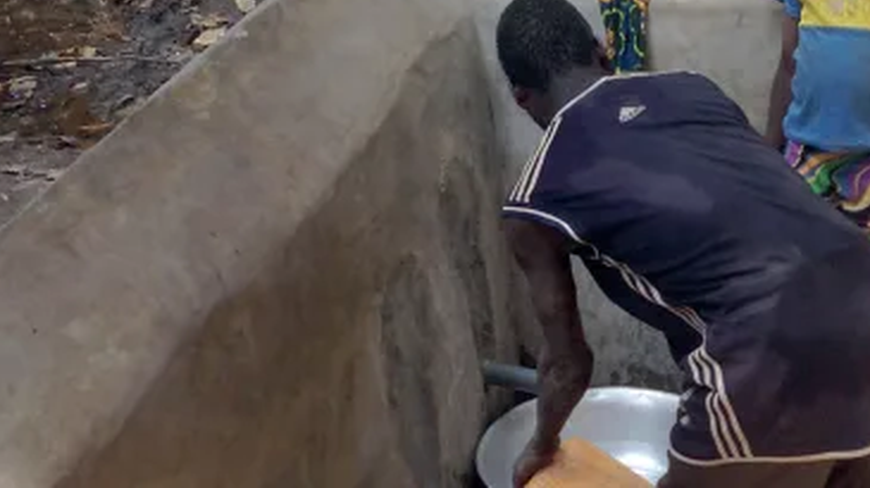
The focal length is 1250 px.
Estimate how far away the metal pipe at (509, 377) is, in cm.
314.5
